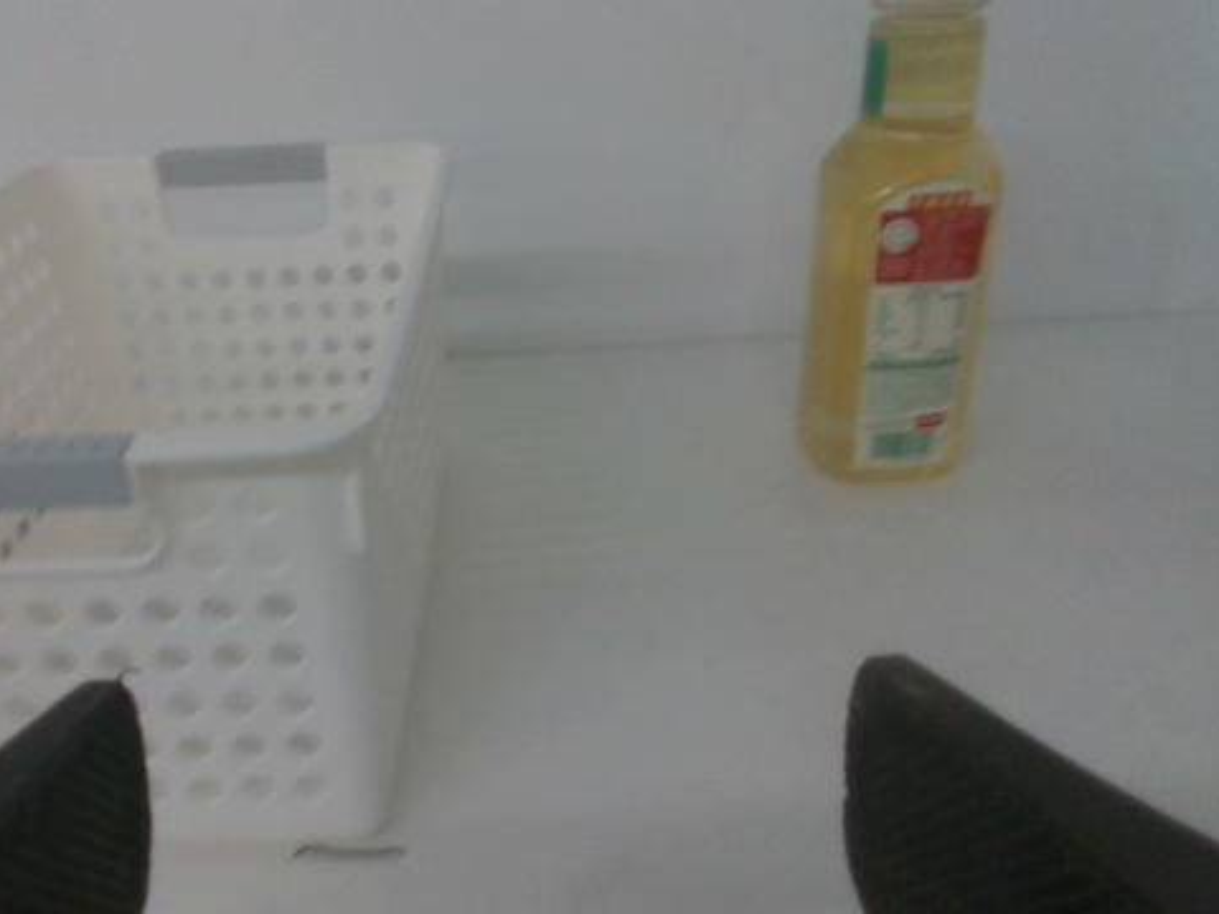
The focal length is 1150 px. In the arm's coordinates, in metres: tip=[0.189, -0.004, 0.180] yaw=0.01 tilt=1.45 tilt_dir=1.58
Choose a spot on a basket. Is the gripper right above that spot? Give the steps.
Basket: at (105, 483)
Spot straight below the gripper: below the image
Error right in the image ≈ -0.084 m
Error up in the image ≈ 0.128 m
Image right, in the arm's axes = (cos(yaw), sin(yaw)) = (cos(0.01), sin(0.01)) = (1.000, 0.010)
Image up, in the arm's axes = (-sin(yaw), cos(yaw)) = (-0.010, 1.000)
Move = error right × image right + error up × image up = -0.084 × (1.000, 0.010) + 0.128 × (-0.010, 1.000) = (-0.085, 0.127) m
Target = tip + move = (0.189, -0.004) + (-0.085, 0.127) = (0.104, 0.123) m
Length of the move = √((-0.085)² + 0.127²) = 0.153 m
Lined up (within 0.02 m)? 0.153 ≥ 0.02, so no
